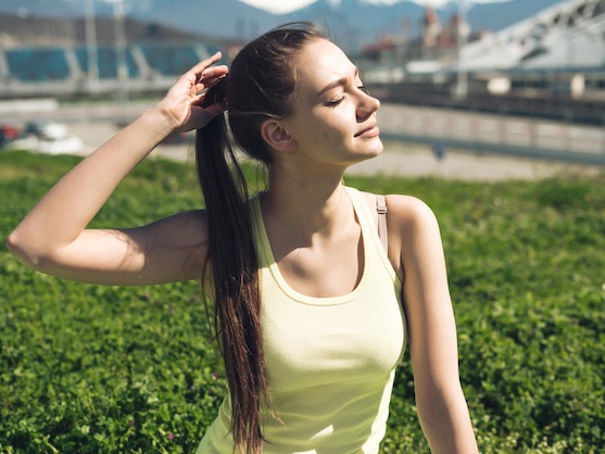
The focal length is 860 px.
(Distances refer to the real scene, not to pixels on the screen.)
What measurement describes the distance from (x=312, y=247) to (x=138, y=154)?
0.57 metres

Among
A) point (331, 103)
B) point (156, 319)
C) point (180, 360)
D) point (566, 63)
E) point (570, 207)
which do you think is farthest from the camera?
point (566, 63)

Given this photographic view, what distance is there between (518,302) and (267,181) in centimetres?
368

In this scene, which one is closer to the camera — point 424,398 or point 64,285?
point 424,398

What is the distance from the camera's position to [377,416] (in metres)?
2.54

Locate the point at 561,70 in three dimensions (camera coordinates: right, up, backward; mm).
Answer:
(12748, 7740, -42508)

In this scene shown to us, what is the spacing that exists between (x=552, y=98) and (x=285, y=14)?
42.8 meters

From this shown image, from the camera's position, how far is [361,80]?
2494 mm

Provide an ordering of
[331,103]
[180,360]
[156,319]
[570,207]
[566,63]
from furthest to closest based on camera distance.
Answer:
[566,63]
[570,207]
[156,319]
[180,360]
[331,103]

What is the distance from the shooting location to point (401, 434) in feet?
13.4

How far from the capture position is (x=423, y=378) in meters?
2.47

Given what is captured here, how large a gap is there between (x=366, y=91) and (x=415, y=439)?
6.68 ft

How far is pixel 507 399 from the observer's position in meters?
4.41

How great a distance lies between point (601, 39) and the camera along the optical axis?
54.4 metres

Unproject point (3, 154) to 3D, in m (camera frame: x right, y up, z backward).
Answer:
(-7.92, 1.92, -22.85)

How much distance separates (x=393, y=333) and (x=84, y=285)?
468cm

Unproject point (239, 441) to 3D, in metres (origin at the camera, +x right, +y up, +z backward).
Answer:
(-0.18, -0.61, -2.44)

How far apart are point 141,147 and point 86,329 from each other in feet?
11.1

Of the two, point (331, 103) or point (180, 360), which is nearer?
point (331, 103)

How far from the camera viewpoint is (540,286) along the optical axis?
742 cm

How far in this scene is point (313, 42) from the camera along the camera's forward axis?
243 centimetres

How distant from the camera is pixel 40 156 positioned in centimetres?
2279

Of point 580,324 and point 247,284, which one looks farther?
point 580,324
